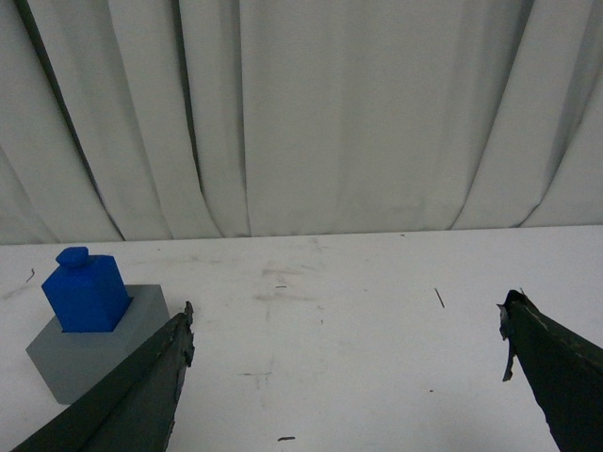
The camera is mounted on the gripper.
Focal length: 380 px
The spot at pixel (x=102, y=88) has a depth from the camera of 47.1 cm.
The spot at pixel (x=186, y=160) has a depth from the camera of 52.4 cm.
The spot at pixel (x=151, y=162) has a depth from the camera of 52.7 cm.
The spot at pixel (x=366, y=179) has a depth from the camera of 56.2 cm.
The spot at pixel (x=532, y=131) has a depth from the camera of 51.7 cm.
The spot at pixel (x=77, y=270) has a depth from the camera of 32.4 cm.
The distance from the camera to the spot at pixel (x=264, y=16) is 42.2 cm.
